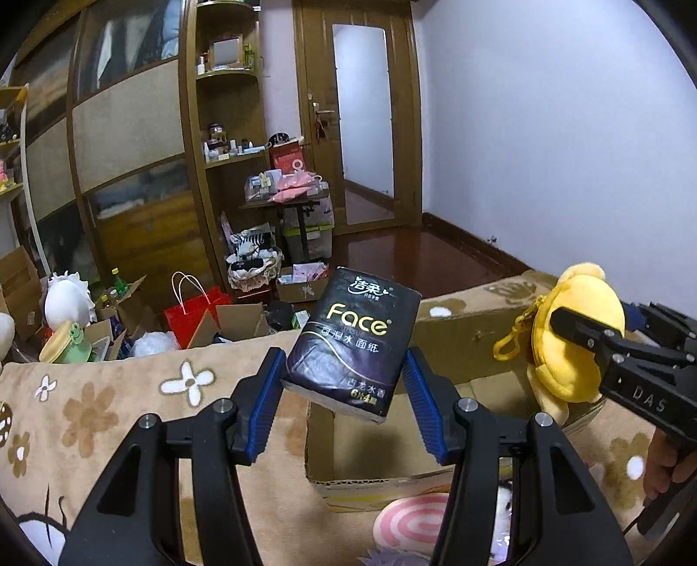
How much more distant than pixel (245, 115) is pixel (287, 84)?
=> around 0.24 m
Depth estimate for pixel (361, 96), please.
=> around 1.59 m
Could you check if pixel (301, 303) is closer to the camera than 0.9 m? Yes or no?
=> no
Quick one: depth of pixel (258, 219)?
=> around 1.41 m
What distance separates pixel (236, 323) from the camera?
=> around 0.81 m
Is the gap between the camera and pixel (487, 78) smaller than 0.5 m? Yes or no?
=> no
